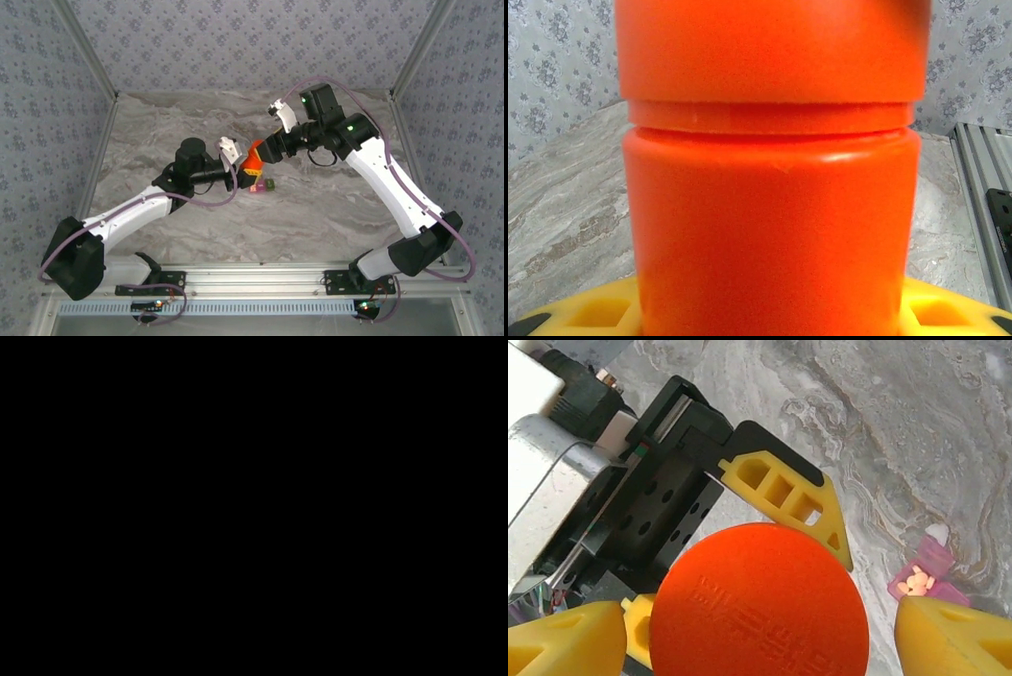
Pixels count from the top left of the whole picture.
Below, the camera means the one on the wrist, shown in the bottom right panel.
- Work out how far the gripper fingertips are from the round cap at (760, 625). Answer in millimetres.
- 5 mm
